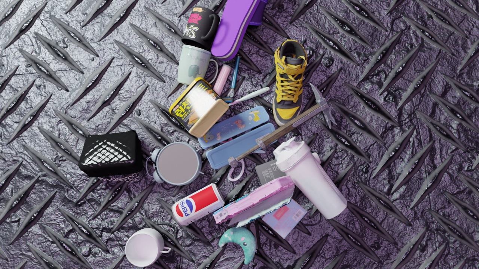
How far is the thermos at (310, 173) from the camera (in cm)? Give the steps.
Edge pixels: (280, 143), (344, 210)
Physical size parallel to the image plane ≈ 23.6 cm
Apparent size = √((344 − 280)² + (210 − 143)²) = 93 px
Focal length ≈ 340 px
Depth = focal length × physical size / apparent size = 340 × 23.6 / 93 = 86.3 cm
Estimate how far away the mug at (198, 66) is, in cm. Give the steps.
Edge pixels: (177, 66), (217, 66)
Physical size parallel to the image plane ≈ 11.3 cm
Apparent size = 217 − 177 = 40 px
Depth = focal length × physical size / apparent size = 340 × 11.3 / 40 = 96.1 cm
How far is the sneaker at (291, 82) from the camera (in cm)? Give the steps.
Edge pixels: (286, 39), (284, 124)
Physical size parallel to the image plane ≈ 23.3 cm
Apparent size = √((286 − 284)² + (124 − 39)²) = 85 px
Depth = focal length × physical size / apparent size = 340 × 23.3 / 85 = 93.2 cm
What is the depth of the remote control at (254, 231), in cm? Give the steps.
Edge pixels: (248, 223), (260, 248)
Physical size parallel to the image plane ≈ 7.9 cm
Apparent size = √((260 − 248)² + (248 − 223)²) = 28 px
Depth = focal length × physical size / apparent size = 340 × 7.9 / 28 = 95.9 cm
